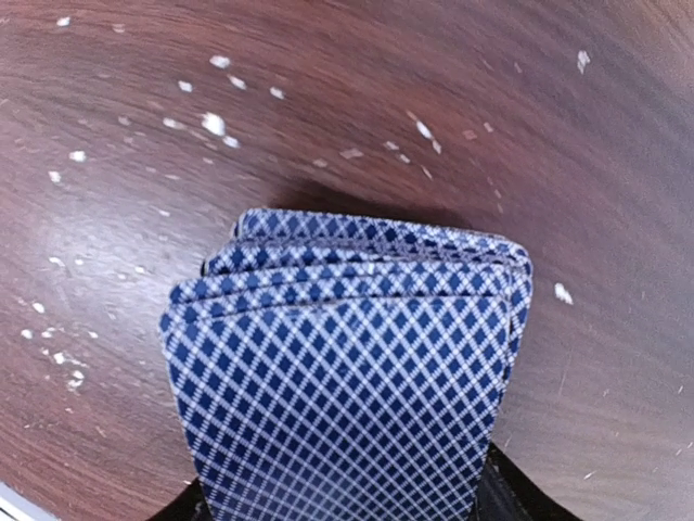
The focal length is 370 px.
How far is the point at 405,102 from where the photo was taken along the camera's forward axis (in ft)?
0.27

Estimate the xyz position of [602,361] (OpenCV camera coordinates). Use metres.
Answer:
(0.086, 0.036, 0.103)

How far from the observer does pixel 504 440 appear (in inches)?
4.17

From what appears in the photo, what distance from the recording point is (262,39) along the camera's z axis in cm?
7.5

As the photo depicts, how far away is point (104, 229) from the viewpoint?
81mm

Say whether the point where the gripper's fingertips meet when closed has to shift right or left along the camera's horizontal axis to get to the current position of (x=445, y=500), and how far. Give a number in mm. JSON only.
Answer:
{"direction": "right", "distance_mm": 20}

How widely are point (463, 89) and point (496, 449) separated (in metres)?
0.09

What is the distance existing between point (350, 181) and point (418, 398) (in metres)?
0.05

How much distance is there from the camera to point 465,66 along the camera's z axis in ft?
0.26

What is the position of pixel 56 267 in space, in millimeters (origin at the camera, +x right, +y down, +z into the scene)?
(-84, 3, 82)

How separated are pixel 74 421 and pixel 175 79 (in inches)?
4.45

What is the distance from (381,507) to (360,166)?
78 mm

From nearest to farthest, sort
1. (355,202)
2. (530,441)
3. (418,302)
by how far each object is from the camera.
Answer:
(418,302) → (355,202) → (530,441)

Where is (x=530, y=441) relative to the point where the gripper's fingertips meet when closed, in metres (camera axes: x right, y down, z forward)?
(0.061, 0.009, 0.015)

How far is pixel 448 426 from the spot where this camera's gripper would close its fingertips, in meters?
0.04

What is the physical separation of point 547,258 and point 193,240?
0.09 metres

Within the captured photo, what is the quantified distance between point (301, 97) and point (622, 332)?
0.12 m

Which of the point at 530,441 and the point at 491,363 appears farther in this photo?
the point at 530,441

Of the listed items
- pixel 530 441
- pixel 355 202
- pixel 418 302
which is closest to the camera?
pixel 418 302

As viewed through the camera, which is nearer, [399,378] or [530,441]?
[399,378]

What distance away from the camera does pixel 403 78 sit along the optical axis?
8.0 cm

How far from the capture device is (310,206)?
0.278ft

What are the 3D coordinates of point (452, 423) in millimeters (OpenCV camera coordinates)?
(20, 33, 66)

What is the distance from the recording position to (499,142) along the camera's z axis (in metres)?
0.09

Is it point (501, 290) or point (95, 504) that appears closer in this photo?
point (501, 290)

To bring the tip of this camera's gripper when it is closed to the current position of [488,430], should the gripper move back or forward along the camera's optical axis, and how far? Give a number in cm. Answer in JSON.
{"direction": "back", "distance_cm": 2.4}

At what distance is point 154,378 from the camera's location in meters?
0.09
